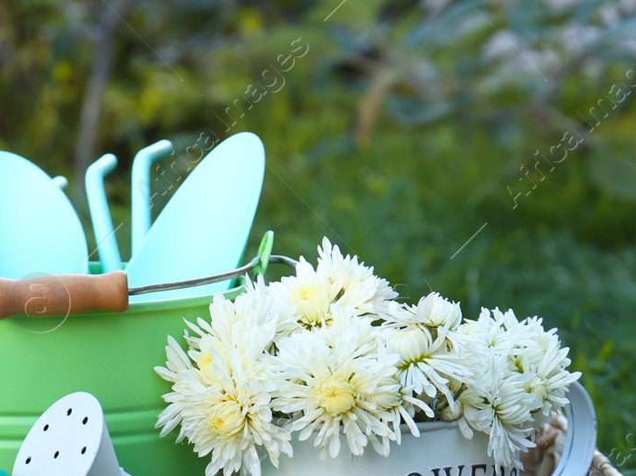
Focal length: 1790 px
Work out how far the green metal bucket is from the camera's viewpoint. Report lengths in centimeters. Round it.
81 centimeters.
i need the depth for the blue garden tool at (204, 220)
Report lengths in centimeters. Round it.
90 centimeters.
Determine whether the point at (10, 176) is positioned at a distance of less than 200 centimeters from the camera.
Yes.
